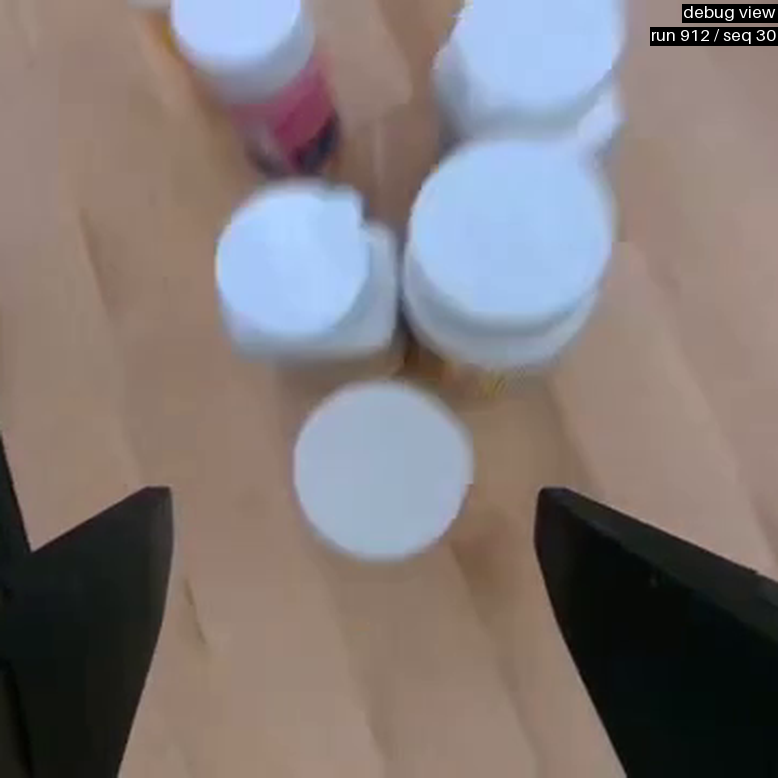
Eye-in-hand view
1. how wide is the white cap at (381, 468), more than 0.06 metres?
no
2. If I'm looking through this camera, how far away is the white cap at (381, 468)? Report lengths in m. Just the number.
0.178
